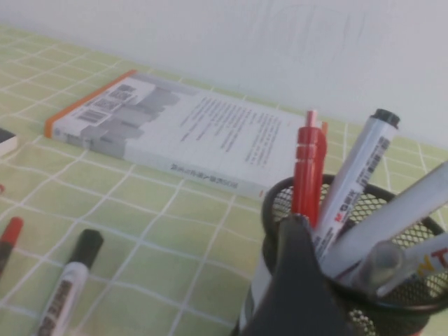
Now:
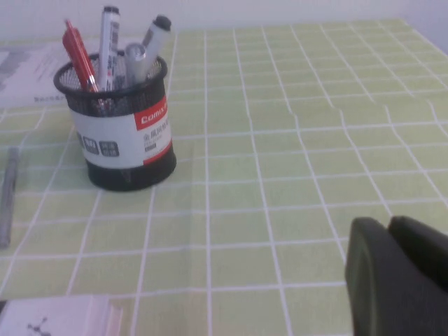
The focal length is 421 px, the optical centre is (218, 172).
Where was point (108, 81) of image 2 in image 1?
[335, 229]
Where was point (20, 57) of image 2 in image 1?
[167, 98]
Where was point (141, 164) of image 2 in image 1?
out of view
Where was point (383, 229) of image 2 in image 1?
on the gripper
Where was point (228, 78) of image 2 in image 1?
hidden
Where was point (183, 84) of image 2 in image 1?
hidden
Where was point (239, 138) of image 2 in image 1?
out of view
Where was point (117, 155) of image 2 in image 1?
out of view
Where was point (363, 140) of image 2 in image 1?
out of view
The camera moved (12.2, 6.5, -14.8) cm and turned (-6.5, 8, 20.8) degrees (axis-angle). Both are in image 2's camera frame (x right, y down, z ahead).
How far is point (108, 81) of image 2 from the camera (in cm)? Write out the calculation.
In image 1: (335, 229)
Lens distortion: small
Without the rotation = (335, 229) rotated by (6.5, -8, -20.8) degrees = (278, 148)
Parallax in x = 278 − 108 = 170 px
Pixels from centre = 278 − 218 = 60 px
Depth = (focal length × move right − pixels from centre × move ahead) ÷ parallax = (421 × 12.2 − 60 × (-14.8)) ÷ 170 = (5136.2 − (-888)) ÷ 170 = 6024.2 ÷ 170 = 35.4 cm
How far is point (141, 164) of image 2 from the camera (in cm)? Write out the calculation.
In image 1: out of view, so can't triangulate
Depth by eye ≈ 35.0 cm
